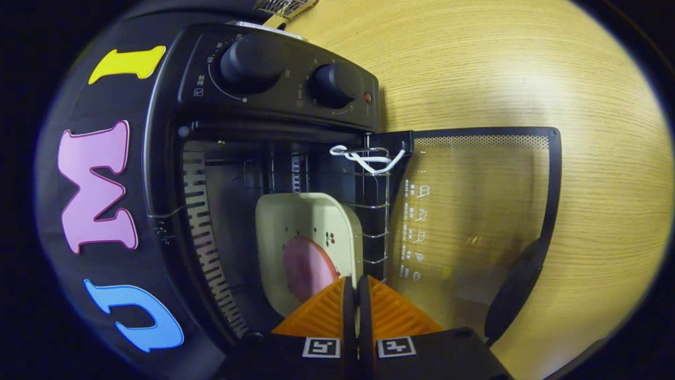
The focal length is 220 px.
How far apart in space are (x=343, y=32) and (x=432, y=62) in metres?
0.15

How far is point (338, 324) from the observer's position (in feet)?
0.28

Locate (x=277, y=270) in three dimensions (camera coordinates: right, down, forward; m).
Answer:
(-0.068, 0.102, 0.223)

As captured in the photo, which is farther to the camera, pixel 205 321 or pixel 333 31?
pixel 333 31

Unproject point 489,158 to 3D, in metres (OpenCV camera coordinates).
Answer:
(0.128, -0.032, 0.152)

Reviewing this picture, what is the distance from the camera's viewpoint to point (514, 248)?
143mm

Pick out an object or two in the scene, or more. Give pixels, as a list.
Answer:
- toaster oven [187,163]
- plate [304,238]

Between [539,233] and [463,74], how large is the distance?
0.585 ft

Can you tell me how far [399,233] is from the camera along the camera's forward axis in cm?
22.5

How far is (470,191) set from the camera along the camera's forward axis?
0.17 metres

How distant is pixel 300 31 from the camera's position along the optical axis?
0.926 ft

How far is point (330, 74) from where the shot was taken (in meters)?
0.13

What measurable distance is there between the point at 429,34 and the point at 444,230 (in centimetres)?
23.4

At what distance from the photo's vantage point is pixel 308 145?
0.537 feet

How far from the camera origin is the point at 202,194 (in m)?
0.17

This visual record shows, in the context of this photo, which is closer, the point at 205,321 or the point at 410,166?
the point at 205,321

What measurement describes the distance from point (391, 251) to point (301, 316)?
162 millimetres
